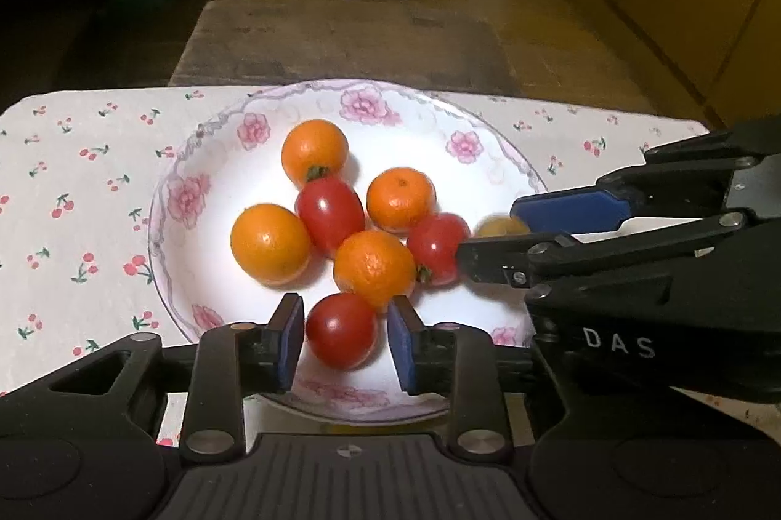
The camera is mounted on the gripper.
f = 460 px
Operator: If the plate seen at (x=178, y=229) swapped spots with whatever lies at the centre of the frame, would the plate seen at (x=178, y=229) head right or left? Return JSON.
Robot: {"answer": "right"}
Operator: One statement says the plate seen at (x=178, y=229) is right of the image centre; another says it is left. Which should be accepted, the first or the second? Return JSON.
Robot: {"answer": "the second"}
